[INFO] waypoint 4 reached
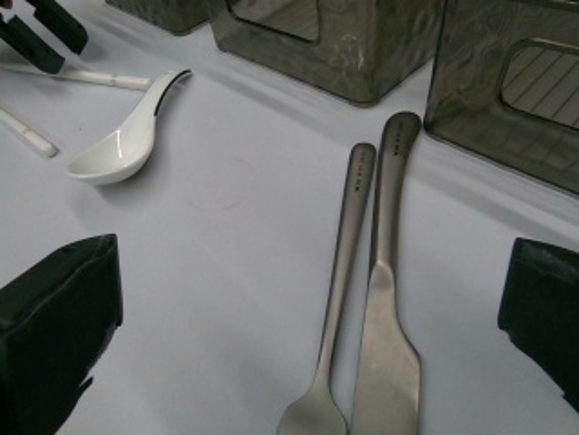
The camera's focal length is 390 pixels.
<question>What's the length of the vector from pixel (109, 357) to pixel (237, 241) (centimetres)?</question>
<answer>7.2 cm or so.</answer>
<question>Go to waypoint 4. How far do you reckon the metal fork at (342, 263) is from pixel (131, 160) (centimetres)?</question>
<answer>The distance is about 13.9 cm.</answer>
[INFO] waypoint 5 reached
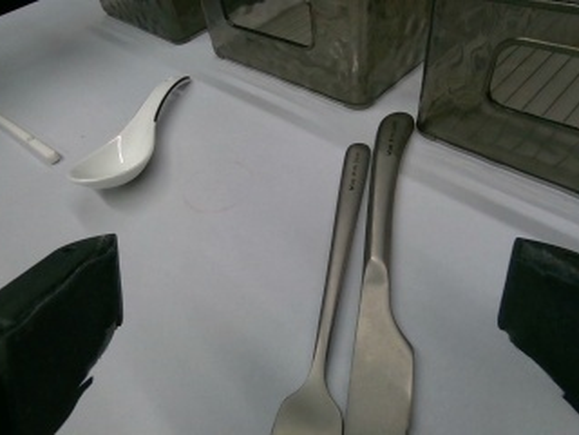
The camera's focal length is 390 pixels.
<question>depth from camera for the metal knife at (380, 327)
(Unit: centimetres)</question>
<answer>15.1 cm, roughly.</answer>
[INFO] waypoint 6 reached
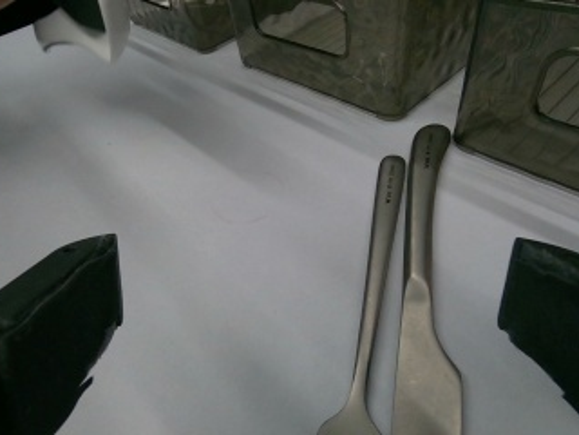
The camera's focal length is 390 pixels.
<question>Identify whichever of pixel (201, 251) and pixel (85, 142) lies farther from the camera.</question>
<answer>Pixel (85, 142) is deeper.</answer>
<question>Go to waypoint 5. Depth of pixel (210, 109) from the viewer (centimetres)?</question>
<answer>About 26.6 cm.</answer>
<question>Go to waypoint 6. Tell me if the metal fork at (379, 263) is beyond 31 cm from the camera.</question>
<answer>No</answer>
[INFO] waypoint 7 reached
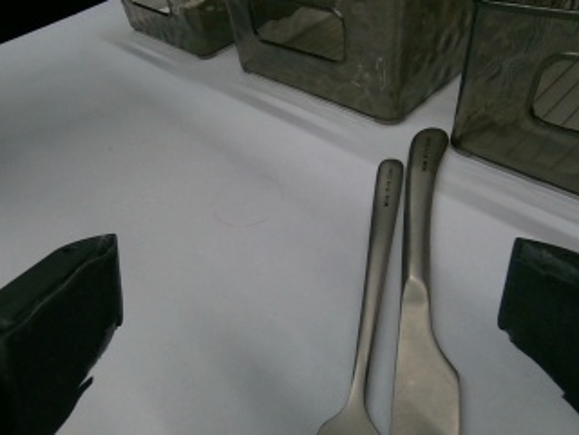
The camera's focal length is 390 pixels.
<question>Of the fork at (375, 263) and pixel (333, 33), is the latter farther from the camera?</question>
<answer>Yes</answer>
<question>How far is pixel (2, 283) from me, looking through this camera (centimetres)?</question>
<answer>Maybe 19.7 cm.</answer>
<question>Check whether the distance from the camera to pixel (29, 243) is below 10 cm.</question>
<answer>No</answer>
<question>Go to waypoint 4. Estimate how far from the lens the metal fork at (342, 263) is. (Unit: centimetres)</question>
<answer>16.9 cm from the camera.</answer>
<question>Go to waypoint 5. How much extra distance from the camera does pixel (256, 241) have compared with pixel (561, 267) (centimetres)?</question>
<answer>11.5 cm, approximately.</answer>
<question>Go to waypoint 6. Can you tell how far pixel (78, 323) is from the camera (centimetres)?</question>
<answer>Its depth is about 6.5 cm.</answer>
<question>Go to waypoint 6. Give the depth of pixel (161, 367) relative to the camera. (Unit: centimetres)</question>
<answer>15.3 cm, roughly.</answer>
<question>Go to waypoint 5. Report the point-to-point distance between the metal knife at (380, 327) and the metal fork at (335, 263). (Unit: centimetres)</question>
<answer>Straight line: 3.3 cm.</answer>
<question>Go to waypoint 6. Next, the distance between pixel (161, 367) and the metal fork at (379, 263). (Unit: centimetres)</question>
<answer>9.8 cm or so.</answer>
